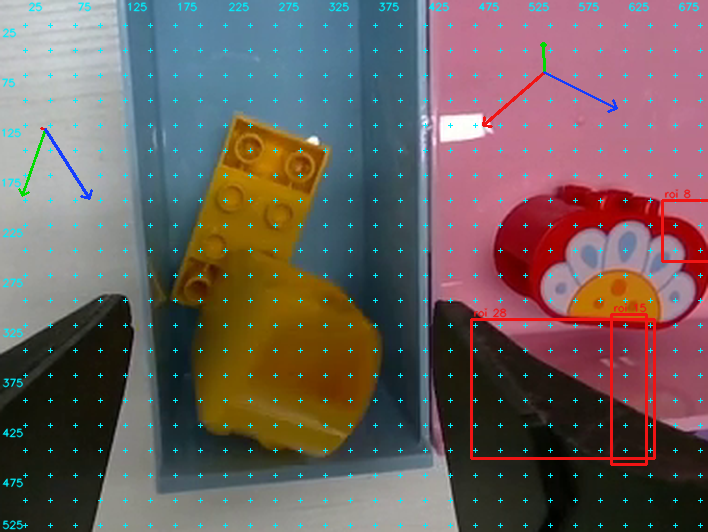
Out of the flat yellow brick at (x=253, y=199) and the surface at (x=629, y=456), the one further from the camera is the flat yellow brick at (x=253, y=199).
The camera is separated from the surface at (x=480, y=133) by 0.257 m.
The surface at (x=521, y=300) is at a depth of 0.274 m.
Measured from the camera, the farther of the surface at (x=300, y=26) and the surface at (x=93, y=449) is the surface at (x=300, y=26).
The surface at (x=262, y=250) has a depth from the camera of 0.224 m.
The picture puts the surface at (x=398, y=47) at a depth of 0.195 m.
